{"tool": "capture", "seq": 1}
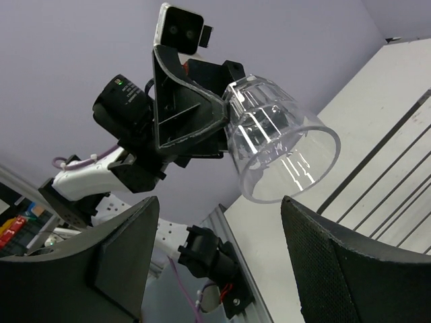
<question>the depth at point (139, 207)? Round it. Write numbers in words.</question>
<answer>eleven centimetres</answer>
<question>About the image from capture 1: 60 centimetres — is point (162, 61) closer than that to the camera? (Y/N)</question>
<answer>Y</answer>
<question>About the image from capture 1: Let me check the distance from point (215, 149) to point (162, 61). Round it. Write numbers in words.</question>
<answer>nine centimetres</answer>
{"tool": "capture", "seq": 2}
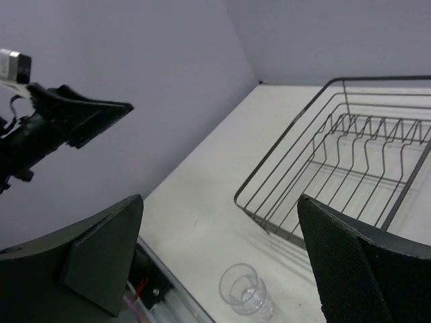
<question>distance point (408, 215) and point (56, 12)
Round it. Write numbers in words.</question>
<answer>eighty-seven centimetres</answer>
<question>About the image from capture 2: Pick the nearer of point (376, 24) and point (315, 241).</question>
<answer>point (315, 241)</answer>
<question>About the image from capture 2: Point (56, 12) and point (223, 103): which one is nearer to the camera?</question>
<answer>point (56, 12)</answer>
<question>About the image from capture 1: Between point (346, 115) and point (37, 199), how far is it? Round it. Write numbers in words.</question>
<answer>eighty-eight centimetres</answer>
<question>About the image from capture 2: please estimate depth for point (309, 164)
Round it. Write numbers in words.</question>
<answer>sixty-two centimetres</answer>
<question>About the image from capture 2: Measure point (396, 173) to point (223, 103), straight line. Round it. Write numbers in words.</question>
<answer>sixty-five centimetres</answer>
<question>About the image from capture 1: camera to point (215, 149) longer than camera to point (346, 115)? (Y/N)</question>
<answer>N</answer>
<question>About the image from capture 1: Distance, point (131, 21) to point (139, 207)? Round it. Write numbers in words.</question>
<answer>sixty-nine centimetres</answer>
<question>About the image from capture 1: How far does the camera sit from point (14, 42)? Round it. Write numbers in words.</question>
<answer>sixty-two centimetres</answer>
